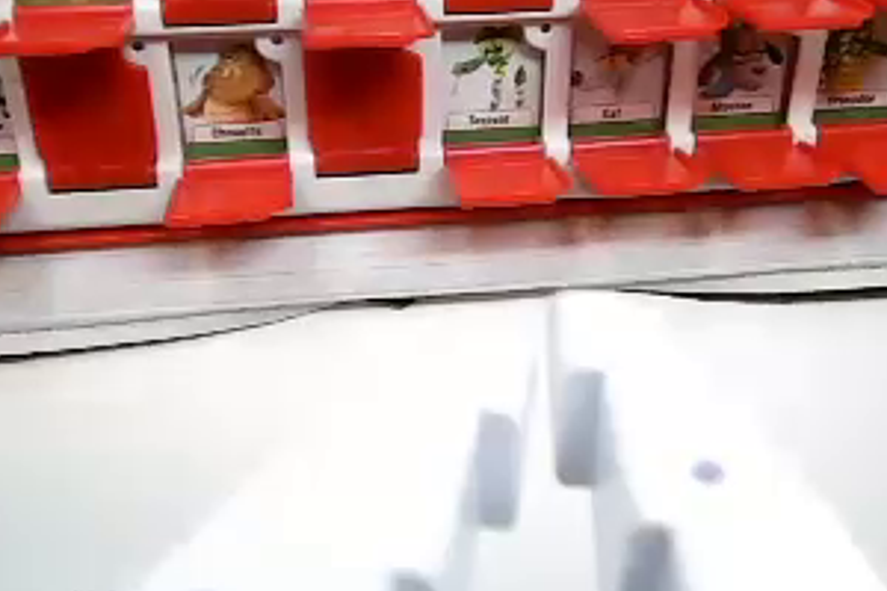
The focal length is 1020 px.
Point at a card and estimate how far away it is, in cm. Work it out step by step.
Location: (746, 75)
Edges: (698, 77), (786, 85)
Apparent size = sqrt((786 - 698)^2 + (85 - 77)^2) = 88 px
Actual size ≈ 2.3 cm
Distance from the camera = focal length * actual size / apparent size = 1020 * 2.3 / 88 = 26.7 cm
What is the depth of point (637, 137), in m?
0.262
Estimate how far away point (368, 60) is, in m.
0.240
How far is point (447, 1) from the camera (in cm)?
23.5
